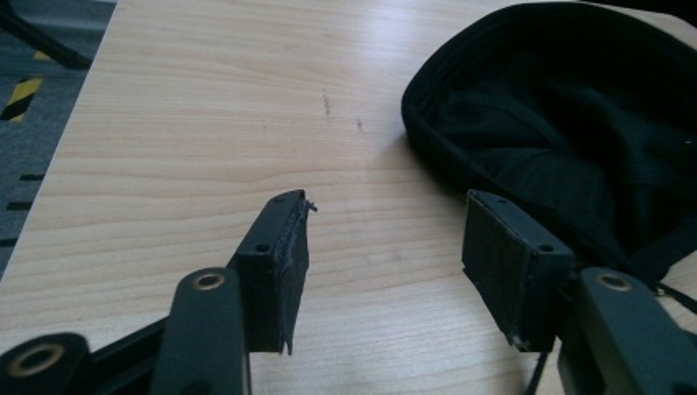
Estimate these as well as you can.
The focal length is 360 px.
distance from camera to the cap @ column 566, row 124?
It's 24.9 centimetres away.
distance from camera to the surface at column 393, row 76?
It's 28.7 centimetres away.
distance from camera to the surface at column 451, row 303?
It's 17.0 centimetres away.
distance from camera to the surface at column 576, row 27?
It's 24.4 centimetres away.
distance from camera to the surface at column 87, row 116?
It's 19.6 centimetres away.
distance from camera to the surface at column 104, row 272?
It's 14.6 centimetres away.
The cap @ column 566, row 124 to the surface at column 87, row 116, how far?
That's roughly 30.3 centimetres.
